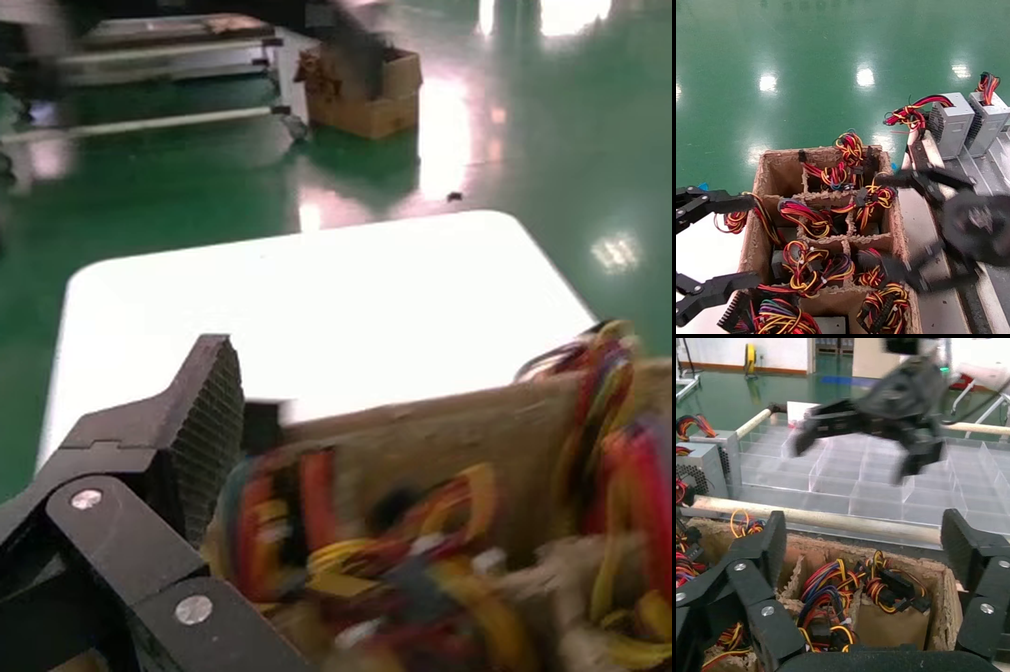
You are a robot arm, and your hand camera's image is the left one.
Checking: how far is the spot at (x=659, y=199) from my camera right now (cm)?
around 256.5 cm

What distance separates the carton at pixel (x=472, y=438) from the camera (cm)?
around 40.9 cm

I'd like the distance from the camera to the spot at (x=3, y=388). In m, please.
around 2.019 m

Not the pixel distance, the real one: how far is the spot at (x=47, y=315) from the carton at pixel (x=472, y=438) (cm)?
around 202.1 cm

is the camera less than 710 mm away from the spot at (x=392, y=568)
yes

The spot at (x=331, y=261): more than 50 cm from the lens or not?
yes

